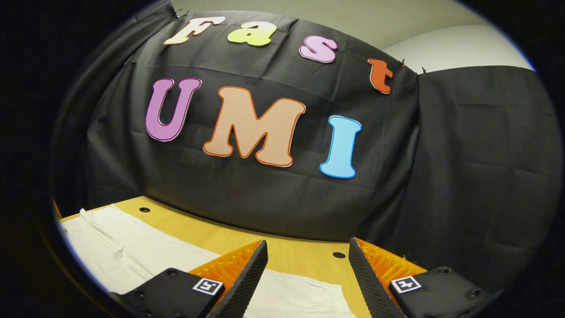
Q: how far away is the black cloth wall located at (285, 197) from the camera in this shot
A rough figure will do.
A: The depth is 25in.
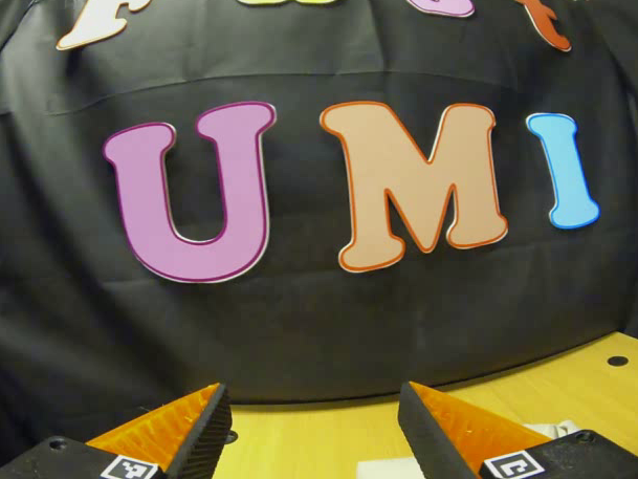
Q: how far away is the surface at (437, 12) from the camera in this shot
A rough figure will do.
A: The depth is 19in.
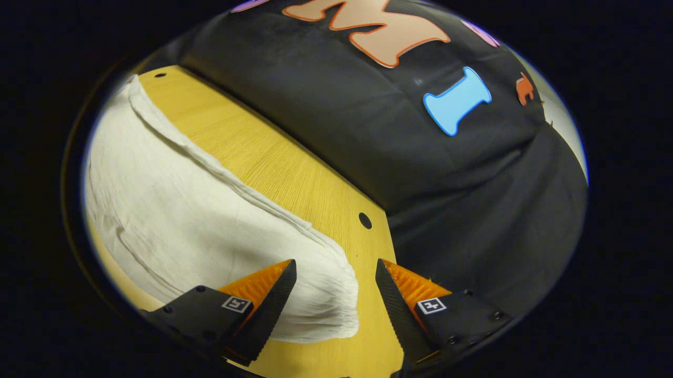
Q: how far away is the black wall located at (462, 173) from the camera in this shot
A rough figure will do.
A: The depth is 20in.
